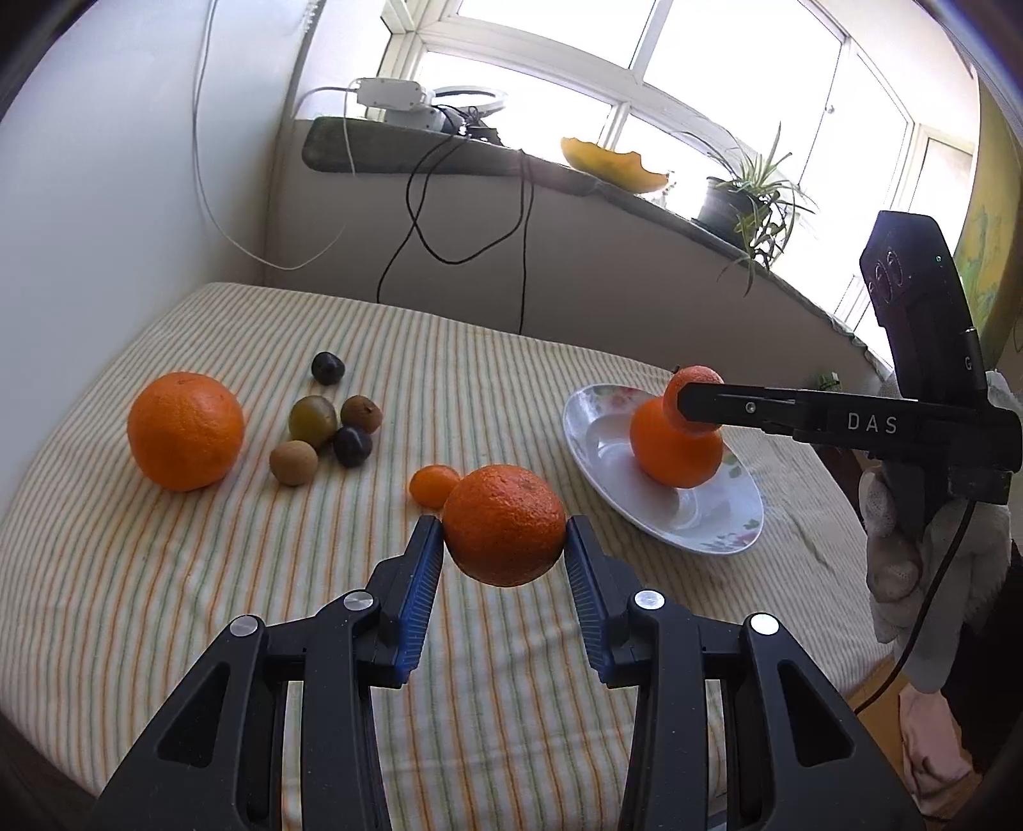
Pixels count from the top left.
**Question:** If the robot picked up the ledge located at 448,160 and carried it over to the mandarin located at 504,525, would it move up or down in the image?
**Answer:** Down.

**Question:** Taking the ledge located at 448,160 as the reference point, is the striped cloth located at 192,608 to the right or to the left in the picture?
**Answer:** Left.

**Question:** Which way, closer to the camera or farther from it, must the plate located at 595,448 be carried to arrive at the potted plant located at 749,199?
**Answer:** Farther.

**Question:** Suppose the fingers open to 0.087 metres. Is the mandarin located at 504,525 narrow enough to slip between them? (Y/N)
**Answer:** Y.

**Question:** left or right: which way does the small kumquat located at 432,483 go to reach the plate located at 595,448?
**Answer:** Right.

